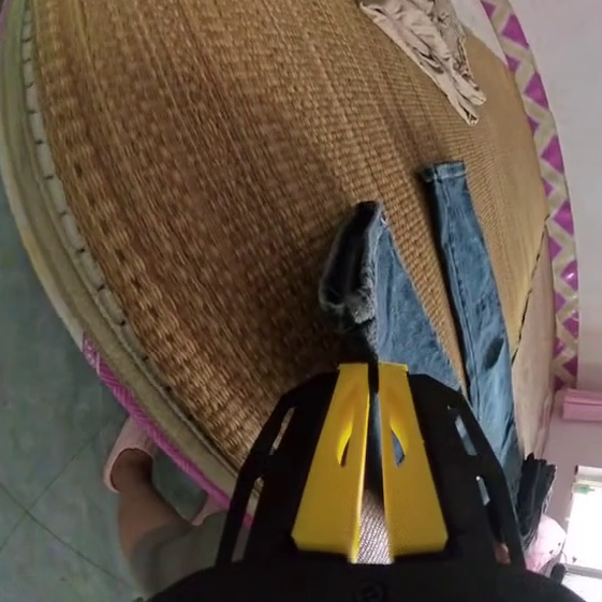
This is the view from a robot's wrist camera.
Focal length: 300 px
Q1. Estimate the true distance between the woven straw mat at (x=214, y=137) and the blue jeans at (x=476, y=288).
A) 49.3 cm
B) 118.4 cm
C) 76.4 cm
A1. A

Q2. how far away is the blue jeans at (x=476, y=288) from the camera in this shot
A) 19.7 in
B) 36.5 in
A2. A

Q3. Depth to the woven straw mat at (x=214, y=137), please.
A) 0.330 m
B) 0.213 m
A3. B

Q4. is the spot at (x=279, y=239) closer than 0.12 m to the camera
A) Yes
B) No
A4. B

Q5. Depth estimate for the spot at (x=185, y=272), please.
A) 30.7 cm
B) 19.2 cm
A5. B

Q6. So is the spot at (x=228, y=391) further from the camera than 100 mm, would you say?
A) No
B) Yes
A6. B

